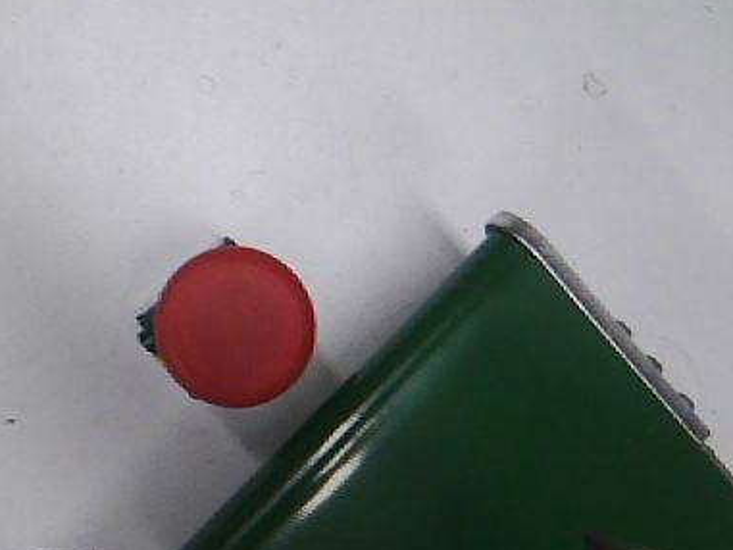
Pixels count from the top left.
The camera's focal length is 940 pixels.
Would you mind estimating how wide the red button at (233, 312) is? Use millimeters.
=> roughly 38 mm
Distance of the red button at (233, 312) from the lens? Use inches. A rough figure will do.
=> roughly 9 in
